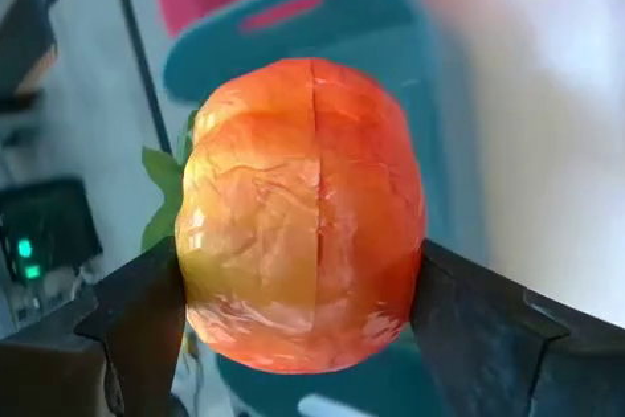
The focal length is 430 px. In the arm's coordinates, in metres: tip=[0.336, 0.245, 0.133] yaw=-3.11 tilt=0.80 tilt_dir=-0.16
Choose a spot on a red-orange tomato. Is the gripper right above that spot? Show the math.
Red-orange tomato: at (299, 211)
Going straight down, the gripper lands at: (295, 258)
Gap right in the image ~ 0.016 m
Gap up in the image ~ 0.019 m
Image right, in the arm's axes = (cos(yaw), sin(yaw)) = (cos(-3.11), sin(-3.11)) = (-1.000, -0.032)
Image up, in the arm's axes = (-sin(yaw), cos(yaw)) = (0.032, -1.000)
Move = gap right * image right + gap up * image up = 0.016 * (-1.000, -0.032) + 0.019 * (0.032, -1.000) = (-0.015, -0.020) m
New position = tip + move = (0.336, 0.245) + (-0.015, -0.020) = (0.321, 0.225) m
Length of the move = sqrt((-0.015)**2 + (-0.020)**2) = 0.025 m
Lined up (within 0.02 m)? 0.025 >= 0.02, so no
